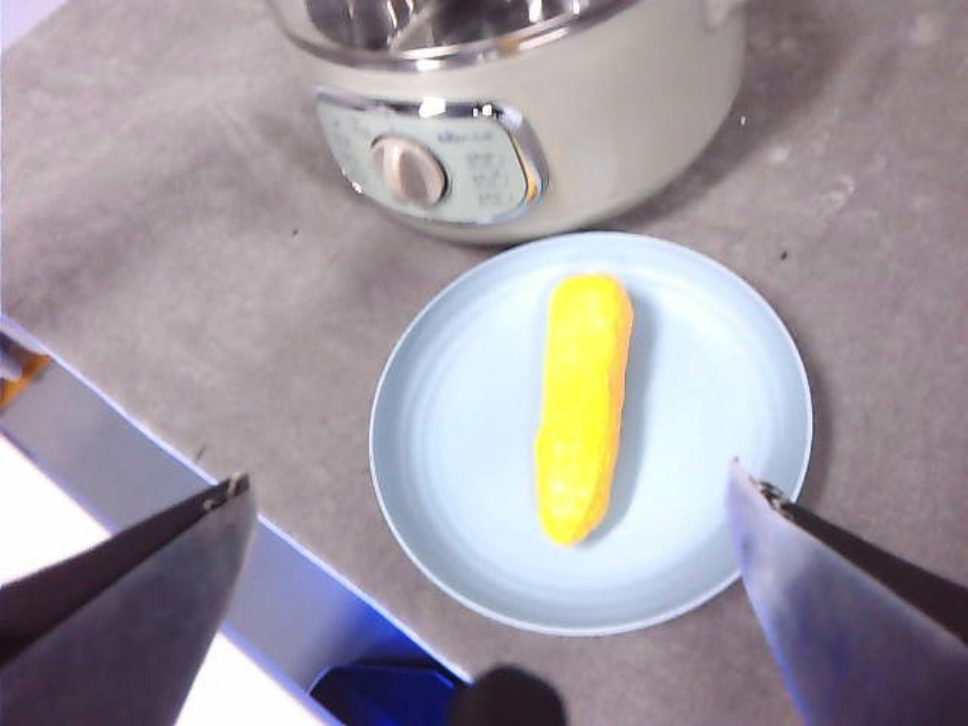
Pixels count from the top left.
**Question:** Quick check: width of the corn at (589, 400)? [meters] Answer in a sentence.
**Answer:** The real-world width of the corn at (589, 400) is close to 0.037 m.

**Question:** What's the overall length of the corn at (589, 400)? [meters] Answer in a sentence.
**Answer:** The real-world length of the corn at (589, 400) comes to approximately 0.130 m.

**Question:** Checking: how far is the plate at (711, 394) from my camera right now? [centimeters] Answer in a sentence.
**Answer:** In this image, the depth of the plate at (711, 394) is roughly 32.0 cm.

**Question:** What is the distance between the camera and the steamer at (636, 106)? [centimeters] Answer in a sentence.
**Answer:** From the lens, the steamer at (636, 106) is about 31.4 cm away.

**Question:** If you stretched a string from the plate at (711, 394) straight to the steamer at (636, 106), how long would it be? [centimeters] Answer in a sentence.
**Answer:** The plate at (711, 394) and the steamer at (636, 106) sit about 13.7 cm from each other.

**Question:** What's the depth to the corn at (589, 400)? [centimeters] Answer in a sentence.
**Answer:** The z-distance from the camera to the corn at (589, 400) is 30.0 cm.

